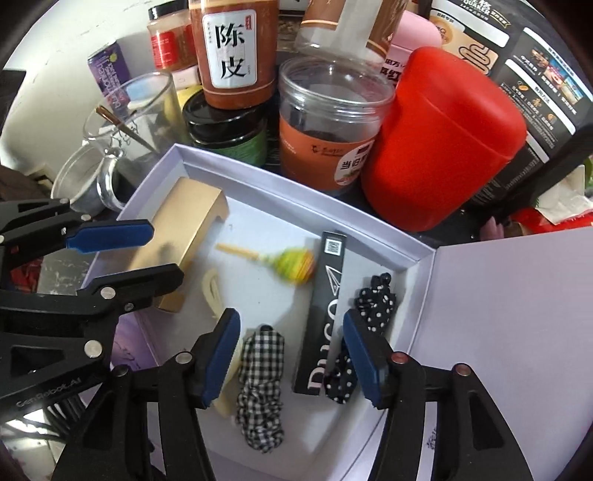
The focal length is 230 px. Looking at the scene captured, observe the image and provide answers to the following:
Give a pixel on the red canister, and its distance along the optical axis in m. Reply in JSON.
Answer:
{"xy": [445, 148], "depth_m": 0.108}

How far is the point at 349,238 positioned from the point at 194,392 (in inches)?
5.90

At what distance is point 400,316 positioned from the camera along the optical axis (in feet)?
0.477

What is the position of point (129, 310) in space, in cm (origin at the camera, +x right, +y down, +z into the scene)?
(-7.3, 2.6, 8.1)

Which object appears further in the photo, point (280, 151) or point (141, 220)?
point (280, 151)

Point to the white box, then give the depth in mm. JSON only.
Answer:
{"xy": [297, 192], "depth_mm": 156}

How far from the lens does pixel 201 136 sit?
159mm

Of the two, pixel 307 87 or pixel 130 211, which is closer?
pixel 307 87

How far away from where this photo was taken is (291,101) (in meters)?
0.128

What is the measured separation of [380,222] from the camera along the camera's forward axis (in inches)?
5.58

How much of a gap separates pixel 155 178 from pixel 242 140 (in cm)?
7.8

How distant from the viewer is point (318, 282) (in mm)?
155

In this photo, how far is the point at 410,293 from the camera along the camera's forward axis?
146 millimetres

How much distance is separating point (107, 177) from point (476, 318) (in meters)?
0.248

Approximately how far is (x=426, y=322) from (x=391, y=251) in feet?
0.204

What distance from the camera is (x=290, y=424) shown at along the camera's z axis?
14.2 centimetres

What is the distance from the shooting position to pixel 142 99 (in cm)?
22.2

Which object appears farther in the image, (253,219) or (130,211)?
(253,219)

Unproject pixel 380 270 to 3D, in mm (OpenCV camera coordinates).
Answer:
(76, 16, 186)
